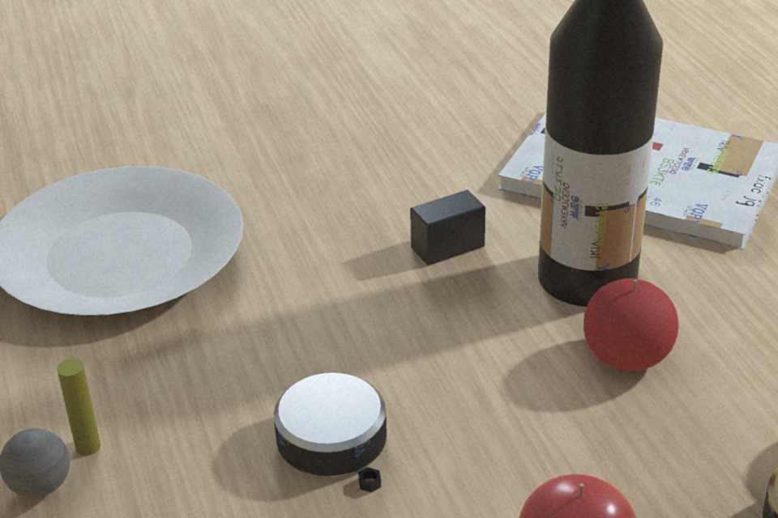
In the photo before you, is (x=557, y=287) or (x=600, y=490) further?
(x=557, y=287)

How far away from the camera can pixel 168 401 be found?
107.1 centimetres

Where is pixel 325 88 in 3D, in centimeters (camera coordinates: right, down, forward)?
(-7.0, -18.7, 146.7)

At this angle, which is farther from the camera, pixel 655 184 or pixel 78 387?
pixel 655 184

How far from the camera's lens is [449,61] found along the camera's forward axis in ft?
4.949

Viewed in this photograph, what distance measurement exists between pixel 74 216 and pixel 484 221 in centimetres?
39.0

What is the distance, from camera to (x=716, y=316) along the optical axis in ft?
3.731

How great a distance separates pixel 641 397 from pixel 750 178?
12.56 inches

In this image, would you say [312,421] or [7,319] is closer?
[312,421]

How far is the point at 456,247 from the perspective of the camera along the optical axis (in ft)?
3.964

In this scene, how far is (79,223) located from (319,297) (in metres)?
0.259

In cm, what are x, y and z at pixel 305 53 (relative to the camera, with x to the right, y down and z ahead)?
(-9.6, -23.7, 153.4)

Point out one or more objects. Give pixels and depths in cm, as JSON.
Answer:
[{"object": "block", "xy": [447, 227], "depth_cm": 118.9}, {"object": "plate", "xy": [117, 239], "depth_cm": 124.3}]

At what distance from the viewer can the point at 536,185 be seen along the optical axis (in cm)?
127.9

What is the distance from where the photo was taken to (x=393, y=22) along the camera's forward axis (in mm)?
1590

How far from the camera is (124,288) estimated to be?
3.883 ft

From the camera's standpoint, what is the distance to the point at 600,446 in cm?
101.8

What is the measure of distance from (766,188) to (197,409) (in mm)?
576
